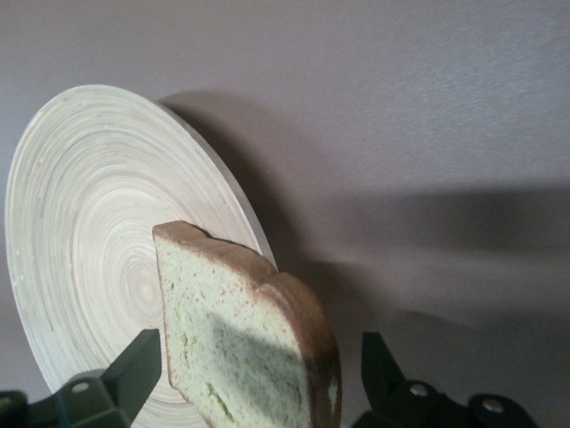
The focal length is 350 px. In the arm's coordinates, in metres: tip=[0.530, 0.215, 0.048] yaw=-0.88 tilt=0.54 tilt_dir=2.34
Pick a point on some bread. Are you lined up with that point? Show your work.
Bread: at (244, 342)
Where the gripper would land: (264, 340)
Offset right in the image ~ -0.007 m
Offset up in the image ~ 0.001 m
Image right, in the arm's axes = (cos(yaw), sin(yaw)) = (cos(-0.88), sin(-0.88)) = (0.637, -0.771)
Image up, in the arm's axes = (-sin(yaw), cos(yaw)) = (0.771, 0.637)
Move = offset right * image right + offset up * image up = -0.007 * (0.637, -0.771) + 0.001 * (0.771, 0.637) = (-0.004, 0.006) m
Goal = tip + move = (0.530, 0.215) + (-0.004, 0.006) = (0.526, 0.221) m
Distance to move = sqrt((-0.004)**2 + 0.006**2) = 0.007 m
Lined up (within 0.02 m)? 0.007 < 0.02, so yes
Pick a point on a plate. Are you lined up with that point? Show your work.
Plate: at (89, 232)
Where the gripper would land: (264, 340)
Offset right in the image ~ -0.209 m
Offset up in the image ~ 0.026 m
Image right, in the arm's axes = (cos(yaw), sin(yaw)) = (cos(-0.88), sin(-0.88)) = (0.637, -0.771)
Image up, in the arm's axes = (-sin(yaw), cos(yaw)) = (0.771, 0.637)
Move = offset right * image right + offset up * image up = -0.209 * (0.637, -0.771) + 0.026 * (0.771, 0.637) = (-0.113, 0.178) m
Goal = tip + move = (0.530, 0.215) + (-0.113, 0.178) = (0.417, 0.393) m
Distance to move = sqrt((-0.113)**2 + 0.178**2) = 0.211 m
Lined up (within 0.02 m)? 0.211 >= 0.02, so no
